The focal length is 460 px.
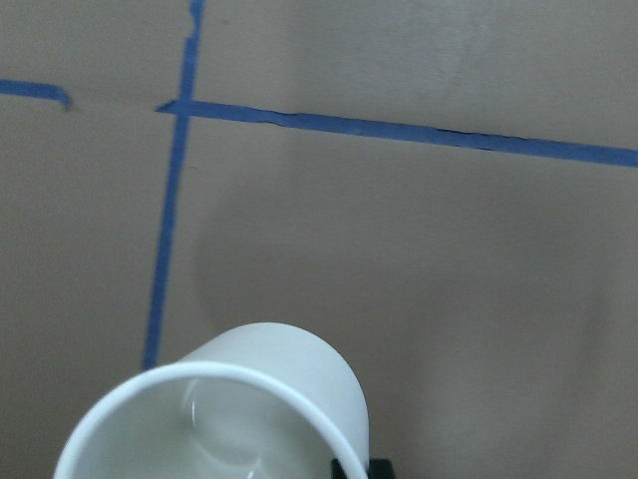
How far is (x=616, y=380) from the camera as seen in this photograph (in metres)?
0.26

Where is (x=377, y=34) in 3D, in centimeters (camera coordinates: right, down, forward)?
(3.5, -12.5, 28.3)

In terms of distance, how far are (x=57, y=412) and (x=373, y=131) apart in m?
0.28

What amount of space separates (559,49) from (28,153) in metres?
0.34

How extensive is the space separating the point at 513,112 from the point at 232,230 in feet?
0.60

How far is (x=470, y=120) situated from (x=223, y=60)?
15.8cm

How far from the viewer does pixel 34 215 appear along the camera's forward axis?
1.008 feet

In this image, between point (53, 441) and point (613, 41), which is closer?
point (613, 41)

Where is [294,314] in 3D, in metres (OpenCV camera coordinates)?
(-0.016, 0.048, 0.286)

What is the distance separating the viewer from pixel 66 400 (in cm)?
30.3

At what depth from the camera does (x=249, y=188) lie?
11.44 inches

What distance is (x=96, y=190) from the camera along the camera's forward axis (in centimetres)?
30.2

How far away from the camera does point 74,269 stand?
0.30 meters

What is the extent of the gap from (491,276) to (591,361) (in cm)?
7.4

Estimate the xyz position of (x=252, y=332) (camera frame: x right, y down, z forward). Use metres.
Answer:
(-0.029, 0.040, 0.195)

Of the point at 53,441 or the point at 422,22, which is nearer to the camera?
the point at 422,22

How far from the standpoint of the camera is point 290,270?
0.941ft

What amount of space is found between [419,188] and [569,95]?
102 mm

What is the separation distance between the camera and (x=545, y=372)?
268 mm

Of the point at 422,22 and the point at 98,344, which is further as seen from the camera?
the point at 98,344

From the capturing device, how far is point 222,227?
292 millimetres
